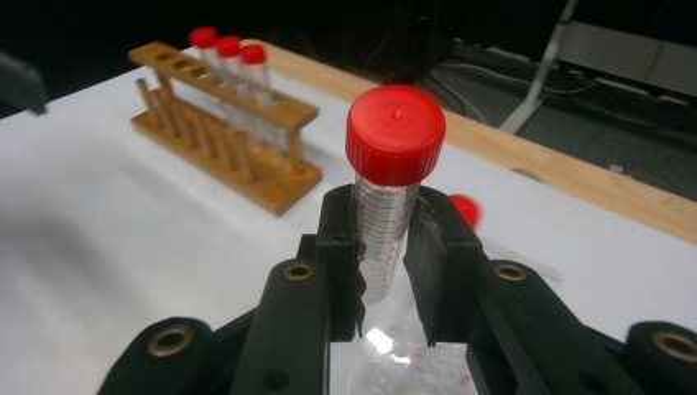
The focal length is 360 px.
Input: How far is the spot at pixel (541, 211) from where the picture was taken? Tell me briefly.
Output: Looks like 348 millimetres.
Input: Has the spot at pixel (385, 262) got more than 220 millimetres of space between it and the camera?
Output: nope
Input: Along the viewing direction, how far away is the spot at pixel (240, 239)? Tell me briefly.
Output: It's 319 millimetres away.
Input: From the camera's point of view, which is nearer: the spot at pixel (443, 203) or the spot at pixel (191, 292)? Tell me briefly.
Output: Closer: the spot at pixel (443, 203)
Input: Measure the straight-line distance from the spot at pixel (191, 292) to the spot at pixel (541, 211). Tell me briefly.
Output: Around 326 millimetres, point to point.
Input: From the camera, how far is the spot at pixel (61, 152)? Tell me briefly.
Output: Roughly 401 millimetres.
